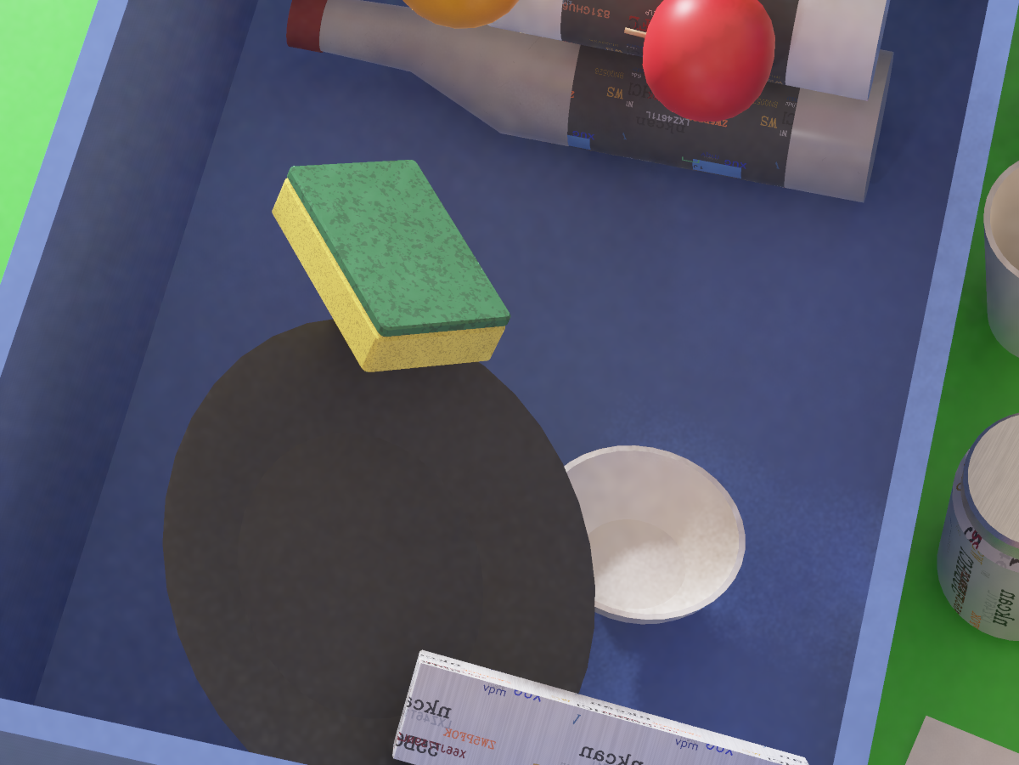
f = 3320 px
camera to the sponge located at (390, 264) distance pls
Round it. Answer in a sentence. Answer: The camera is 5 ft from the sponge located at (390, 264).
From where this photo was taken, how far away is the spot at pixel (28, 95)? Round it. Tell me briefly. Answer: Looks like 6 ft.
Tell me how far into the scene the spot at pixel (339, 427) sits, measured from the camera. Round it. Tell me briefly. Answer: Somewhere near 5 ft.
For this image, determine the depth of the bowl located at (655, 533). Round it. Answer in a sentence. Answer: Its depth is about 5 ft.
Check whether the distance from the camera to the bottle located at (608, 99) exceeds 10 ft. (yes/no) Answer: no
